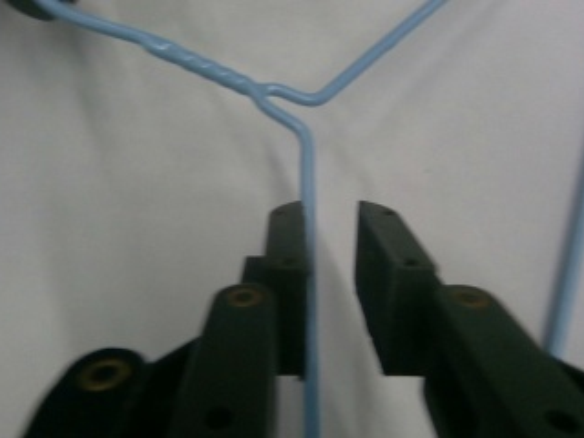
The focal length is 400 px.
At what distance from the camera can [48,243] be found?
0.150 m

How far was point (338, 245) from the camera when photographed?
0.142m

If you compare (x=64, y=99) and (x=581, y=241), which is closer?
(x=581, y=241)

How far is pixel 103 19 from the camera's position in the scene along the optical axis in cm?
17.5

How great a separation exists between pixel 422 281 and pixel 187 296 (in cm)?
9.3

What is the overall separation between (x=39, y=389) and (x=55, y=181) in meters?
0.077

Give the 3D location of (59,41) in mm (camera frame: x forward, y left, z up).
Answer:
(175, 103, 79)

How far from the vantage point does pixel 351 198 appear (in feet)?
0.480

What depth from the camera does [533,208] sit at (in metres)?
0.140

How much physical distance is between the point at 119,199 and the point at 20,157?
1.89 inches

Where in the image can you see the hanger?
(309,274)

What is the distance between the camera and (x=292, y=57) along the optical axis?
6.48 inches

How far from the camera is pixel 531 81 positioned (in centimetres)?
15.4

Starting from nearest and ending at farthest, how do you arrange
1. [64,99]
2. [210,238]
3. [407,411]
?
[407,411]
[210,238]
[64,99]

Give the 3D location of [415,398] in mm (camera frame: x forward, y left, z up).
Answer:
(126, -39, -57)

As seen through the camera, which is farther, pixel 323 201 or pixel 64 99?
pixel 64 99

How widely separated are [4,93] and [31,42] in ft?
0.088

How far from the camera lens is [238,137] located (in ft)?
0.513
